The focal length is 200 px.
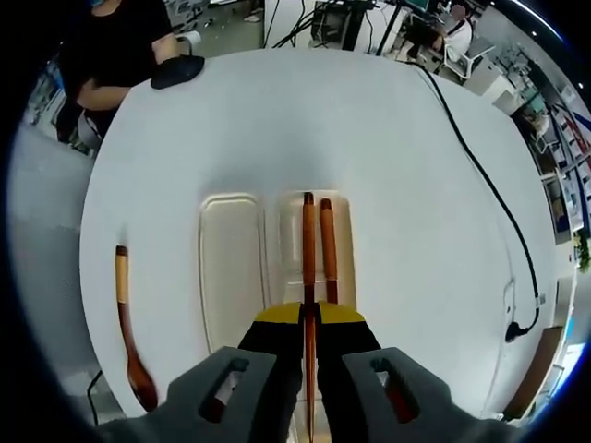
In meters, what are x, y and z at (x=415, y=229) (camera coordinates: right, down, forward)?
(0.108, 0.011, 0.166)

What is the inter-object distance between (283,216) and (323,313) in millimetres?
86

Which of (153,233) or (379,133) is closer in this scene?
(153,233)

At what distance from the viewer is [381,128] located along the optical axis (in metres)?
0.20

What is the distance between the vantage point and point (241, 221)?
15.2 cm

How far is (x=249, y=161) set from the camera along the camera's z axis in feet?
0.56

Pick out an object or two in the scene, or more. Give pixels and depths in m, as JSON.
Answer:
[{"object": "case", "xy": [226, 277], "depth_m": 0.139}, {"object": "chopstick", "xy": [308, 241], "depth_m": 0.133}]

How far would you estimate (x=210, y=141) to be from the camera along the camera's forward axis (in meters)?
0.17

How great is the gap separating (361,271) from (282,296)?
0.07m

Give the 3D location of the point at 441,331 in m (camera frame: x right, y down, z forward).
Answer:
(0.143, 0.118, 0.138)

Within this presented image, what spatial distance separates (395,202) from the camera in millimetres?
172

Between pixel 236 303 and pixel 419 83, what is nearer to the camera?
pixel 236 303

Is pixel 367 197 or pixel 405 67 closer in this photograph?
pixel 367 197

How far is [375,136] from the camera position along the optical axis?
0.19 meters

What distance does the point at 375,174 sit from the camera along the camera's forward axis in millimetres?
179

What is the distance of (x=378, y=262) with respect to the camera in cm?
15.4

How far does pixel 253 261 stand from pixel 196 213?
67 millimetres

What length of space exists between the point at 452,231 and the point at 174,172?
0.30 meters
